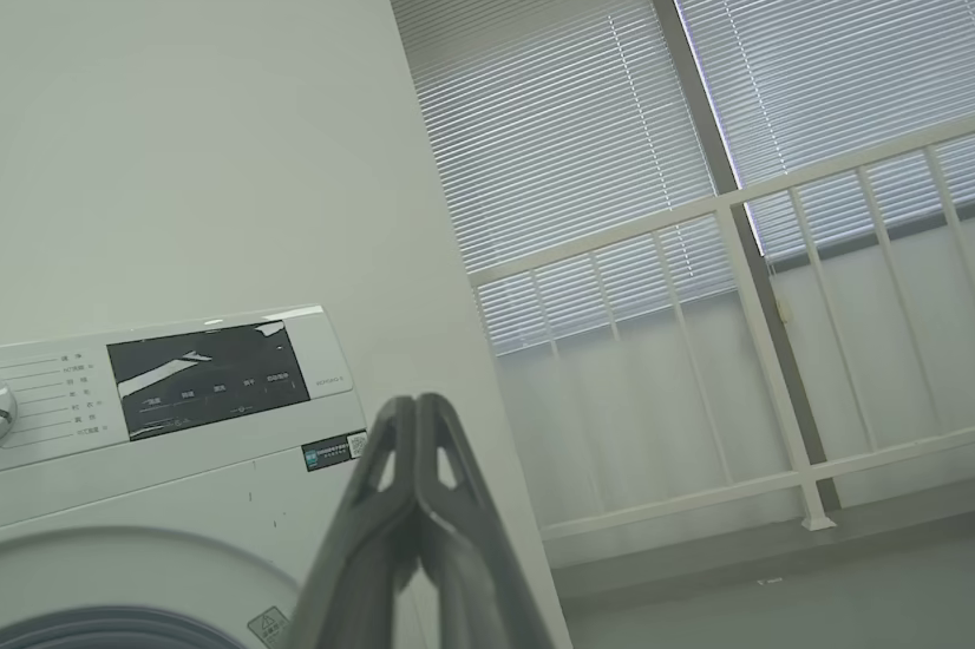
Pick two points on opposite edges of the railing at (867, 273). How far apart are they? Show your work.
Physical size: about 89.9 cm
Edges: (832, 158), (923, 454)
Size in the image = sqrt((923 - 832)^2 + (454 - 158)^2) = 310 px
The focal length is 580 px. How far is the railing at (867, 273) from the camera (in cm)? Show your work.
Depth = focal length * physical size / size in the image = 580 * 89.9 / 310 = 168.2 cm
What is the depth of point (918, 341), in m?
1.657
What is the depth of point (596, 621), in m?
1.591
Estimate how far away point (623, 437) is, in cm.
188.6
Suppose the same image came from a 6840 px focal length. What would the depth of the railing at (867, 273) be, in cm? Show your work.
Depth = focal length * physical size / size in the image = 6840 * 89.9 / 310 = 1983.6 cm
